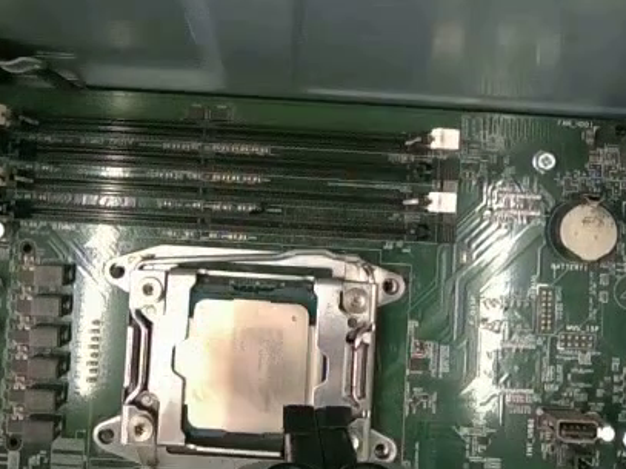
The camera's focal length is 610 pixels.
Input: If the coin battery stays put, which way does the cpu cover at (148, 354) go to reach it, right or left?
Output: Right
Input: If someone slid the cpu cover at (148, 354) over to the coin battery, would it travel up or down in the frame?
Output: Up
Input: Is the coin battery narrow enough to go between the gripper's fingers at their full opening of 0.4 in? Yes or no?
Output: No
